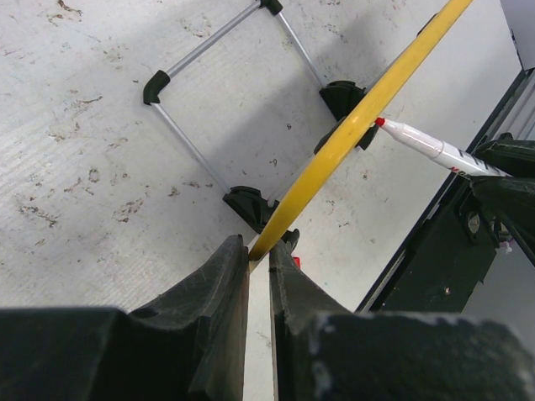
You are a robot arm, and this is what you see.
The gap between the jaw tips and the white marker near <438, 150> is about three inches.
